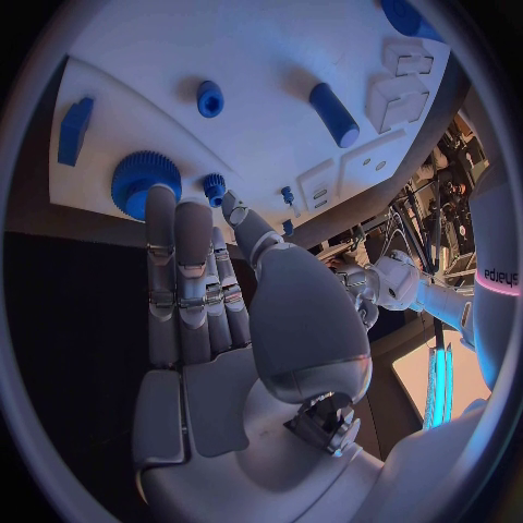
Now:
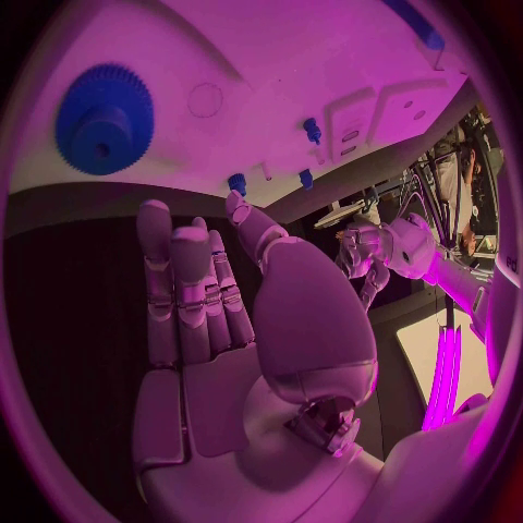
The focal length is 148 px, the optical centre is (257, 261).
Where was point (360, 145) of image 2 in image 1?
[330, 198]
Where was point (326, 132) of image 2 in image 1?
[300, 193]
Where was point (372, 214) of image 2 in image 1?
[360, 251]
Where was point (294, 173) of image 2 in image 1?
[278, 223]
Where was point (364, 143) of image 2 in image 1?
[334, 196]
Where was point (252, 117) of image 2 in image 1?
[243, 190]
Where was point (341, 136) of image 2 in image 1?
[312, 195]
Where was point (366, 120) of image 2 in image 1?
[332, 181]
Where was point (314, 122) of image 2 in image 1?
[289, 189]
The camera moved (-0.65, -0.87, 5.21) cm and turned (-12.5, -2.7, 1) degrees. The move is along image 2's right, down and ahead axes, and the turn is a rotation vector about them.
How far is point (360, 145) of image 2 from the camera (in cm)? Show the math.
In image 1: (330, 198)
Lens distortion: too large to triangulate
Depth by eye: about 16.8 cm
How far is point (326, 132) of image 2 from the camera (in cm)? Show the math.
In image 1: (300, 193)
Lens distortion: too large to triangulate
Depth by eye: about 13.7 cm
